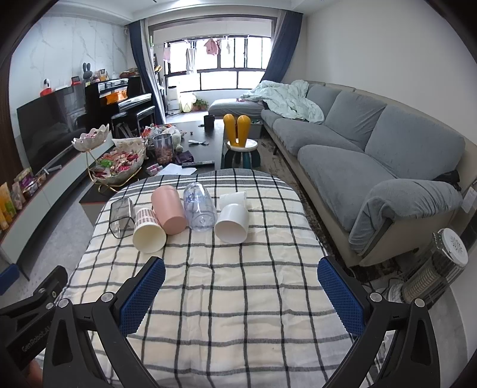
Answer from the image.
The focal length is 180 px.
### If the plaid cloth at pixel (246, 314) were picked up and set down at the pink cup at pixel (167, 206), which way would it have moved across the image: left or right?
left

### The gripper's maximum opening is 4 cm. Is the white cup at pixel (231, 228) narrow enough to go between the fingers? Write 1 for yes and 0 for no.
0

### For reaching the plaid cloth at pixel (246, 314), does the white cup at pixel (231, 228) go up or down in the picture?
down

### With the pink cup at pixel (167, 206) as the fixed target, is the plaid cloth at pixel (246, 314) moved down or up in the image?
up

### Is the pink cup at pixel (167, 206) a place that the plaid cloth at pixel (246, 314) reaches by moving closer to the camera or farther from the camera?
farther

